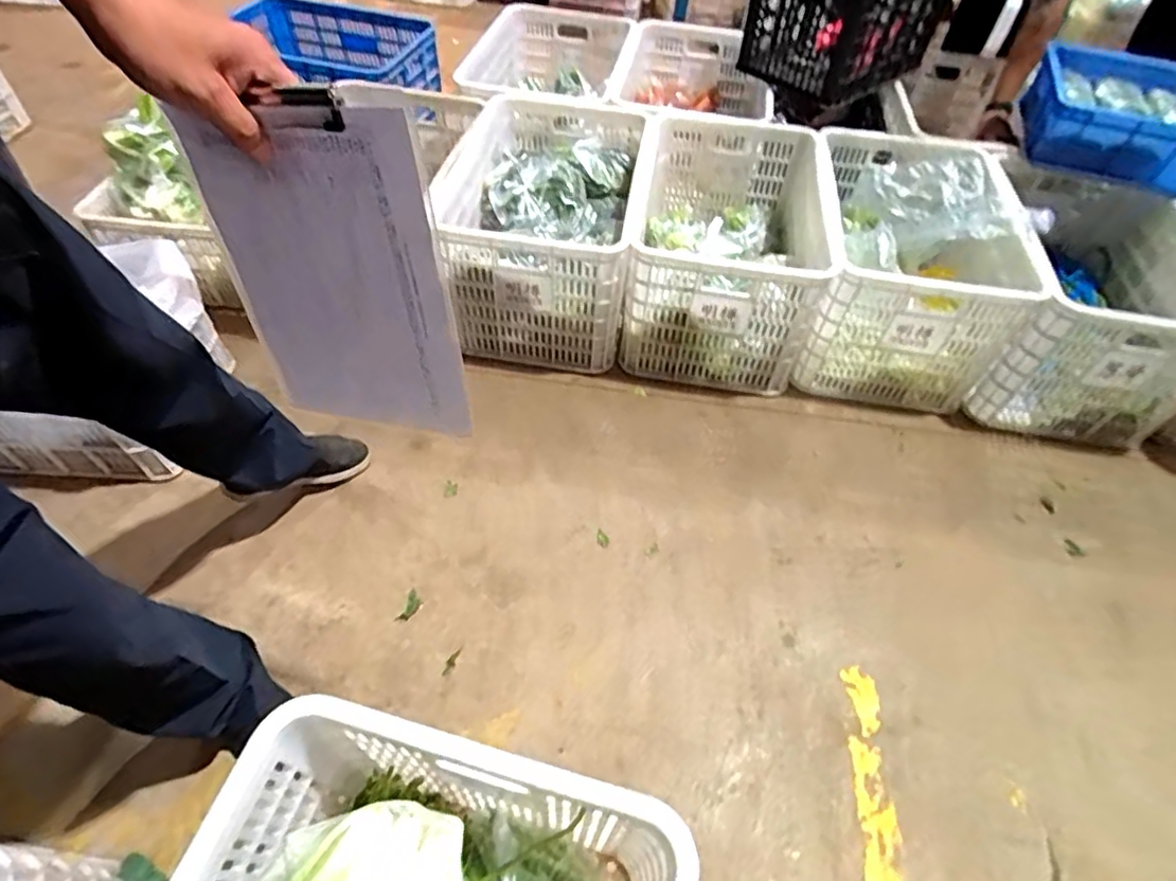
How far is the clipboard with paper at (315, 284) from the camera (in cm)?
53.6
